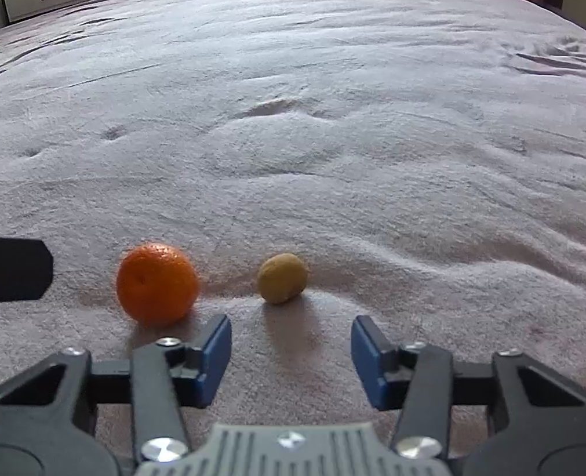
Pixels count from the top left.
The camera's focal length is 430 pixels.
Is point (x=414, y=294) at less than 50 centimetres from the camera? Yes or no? yes
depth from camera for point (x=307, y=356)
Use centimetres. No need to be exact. About 21 centimetres from the camera.
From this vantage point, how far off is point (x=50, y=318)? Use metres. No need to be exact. 0.23 metres or so.
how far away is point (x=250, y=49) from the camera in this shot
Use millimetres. The depth is 598 millimetres.
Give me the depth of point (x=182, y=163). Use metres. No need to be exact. Approximately 0.36 metres.
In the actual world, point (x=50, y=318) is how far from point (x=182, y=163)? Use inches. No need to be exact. Straight line: 7 inches.
